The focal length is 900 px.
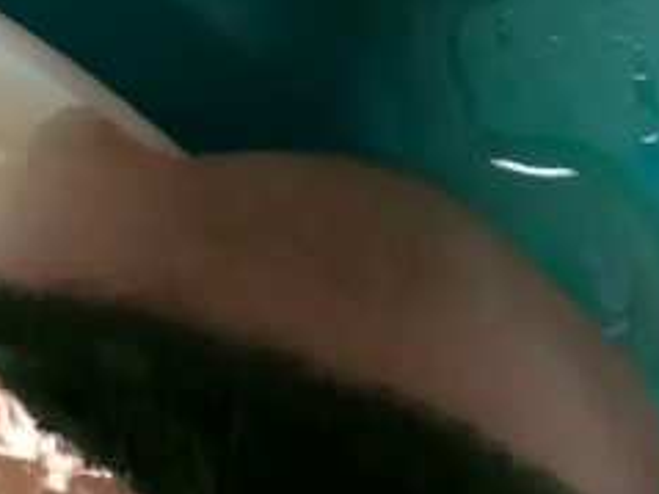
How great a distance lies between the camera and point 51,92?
0.084m

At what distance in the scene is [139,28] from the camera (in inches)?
3.25

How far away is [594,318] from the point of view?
9.6 centimetres

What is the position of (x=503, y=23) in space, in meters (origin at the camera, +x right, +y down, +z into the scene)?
(0.016, -0.021, 0.084)

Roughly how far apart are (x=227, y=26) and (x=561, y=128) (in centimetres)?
3.4

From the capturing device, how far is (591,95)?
0.087 metres

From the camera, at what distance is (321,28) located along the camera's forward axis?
0.083 metres

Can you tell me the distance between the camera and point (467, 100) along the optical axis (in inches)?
3.41

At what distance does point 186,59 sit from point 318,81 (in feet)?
0.042

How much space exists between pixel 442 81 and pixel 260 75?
0.057 ft

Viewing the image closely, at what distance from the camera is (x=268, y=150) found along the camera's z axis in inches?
3.42

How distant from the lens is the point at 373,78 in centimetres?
8.5

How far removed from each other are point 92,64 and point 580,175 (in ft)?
0.160

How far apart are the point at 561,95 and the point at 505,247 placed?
1.6 cm

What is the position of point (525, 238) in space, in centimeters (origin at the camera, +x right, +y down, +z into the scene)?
(1.9, -0.1, 9.3)

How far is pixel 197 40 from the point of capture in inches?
3.26

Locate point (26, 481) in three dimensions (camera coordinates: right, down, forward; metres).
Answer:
(-0.035, 0.027, 0.101)
